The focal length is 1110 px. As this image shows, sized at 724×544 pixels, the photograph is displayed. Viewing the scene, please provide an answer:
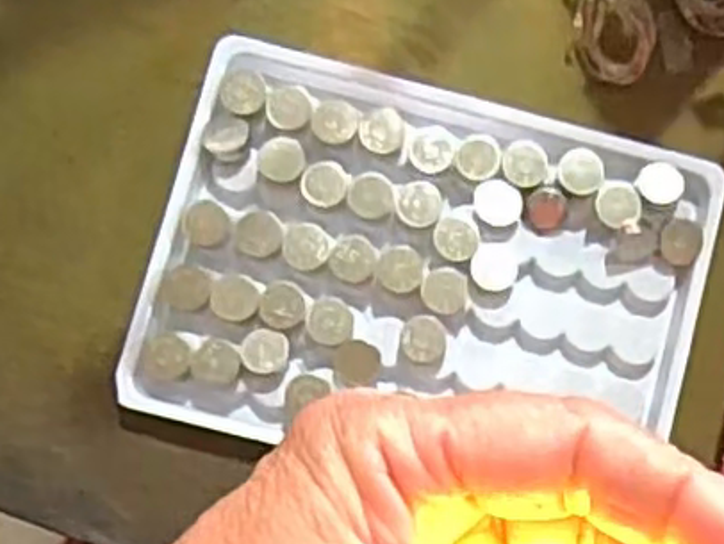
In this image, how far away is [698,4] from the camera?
10.90 inches

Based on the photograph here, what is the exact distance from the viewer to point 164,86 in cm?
28.5

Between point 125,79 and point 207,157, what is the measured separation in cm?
3.1

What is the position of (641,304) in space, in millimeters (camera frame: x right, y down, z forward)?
(69, 8, 269)

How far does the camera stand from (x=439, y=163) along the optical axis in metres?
0.269

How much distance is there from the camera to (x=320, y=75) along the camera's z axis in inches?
10.88

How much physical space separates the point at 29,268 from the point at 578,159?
0.135m

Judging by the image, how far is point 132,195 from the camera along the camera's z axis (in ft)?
0.925

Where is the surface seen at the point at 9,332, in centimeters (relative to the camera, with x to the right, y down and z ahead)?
(-8.4, 1.5, 27.5)

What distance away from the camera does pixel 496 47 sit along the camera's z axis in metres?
0.284

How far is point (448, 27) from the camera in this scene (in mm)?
286

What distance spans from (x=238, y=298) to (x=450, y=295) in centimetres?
5.0

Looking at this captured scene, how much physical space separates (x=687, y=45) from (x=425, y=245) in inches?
3.40

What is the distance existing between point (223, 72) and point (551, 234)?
88 millimetres

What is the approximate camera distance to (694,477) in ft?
0.620

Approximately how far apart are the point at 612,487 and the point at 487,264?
8.3cm

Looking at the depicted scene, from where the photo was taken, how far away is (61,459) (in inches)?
10.59

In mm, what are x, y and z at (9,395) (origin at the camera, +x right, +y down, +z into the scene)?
(-83, 30, 272)
